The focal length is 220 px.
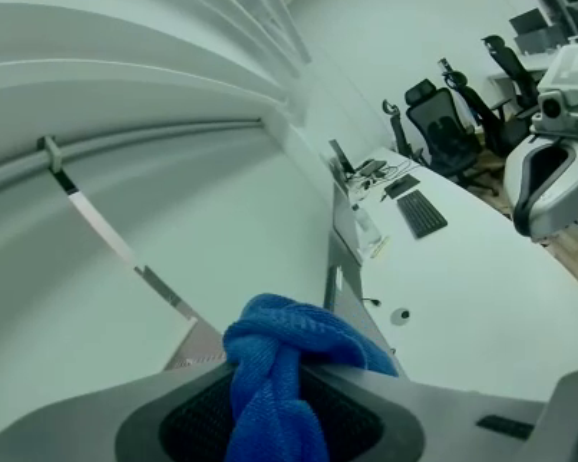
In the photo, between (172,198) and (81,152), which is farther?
(172,198)

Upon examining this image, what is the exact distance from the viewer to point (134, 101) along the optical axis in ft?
1.789

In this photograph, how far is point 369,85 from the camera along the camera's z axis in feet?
7.685

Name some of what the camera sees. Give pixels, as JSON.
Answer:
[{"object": "blue cloth", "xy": [281, 434]}]

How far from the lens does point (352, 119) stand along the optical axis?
2.532 meters

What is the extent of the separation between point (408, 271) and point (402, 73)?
266.4cm

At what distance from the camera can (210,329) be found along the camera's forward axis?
528 millimetres

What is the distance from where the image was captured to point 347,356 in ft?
0.322

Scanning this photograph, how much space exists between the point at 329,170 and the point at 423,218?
123.5cm

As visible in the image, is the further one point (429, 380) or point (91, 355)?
point (429, 380)

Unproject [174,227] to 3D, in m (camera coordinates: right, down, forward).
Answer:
(-0.352, -0.015, 0.611)

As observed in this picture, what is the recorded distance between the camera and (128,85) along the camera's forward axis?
472mm

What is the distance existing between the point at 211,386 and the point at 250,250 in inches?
30.73

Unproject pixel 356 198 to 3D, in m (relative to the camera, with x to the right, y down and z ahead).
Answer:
(0.546, -0.264, 1.739)

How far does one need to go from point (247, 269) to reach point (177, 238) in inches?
11.03

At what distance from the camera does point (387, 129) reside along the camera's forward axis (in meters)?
2.502

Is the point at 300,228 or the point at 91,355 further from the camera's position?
the point at 300,228

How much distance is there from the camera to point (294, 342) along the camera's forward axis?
101mm
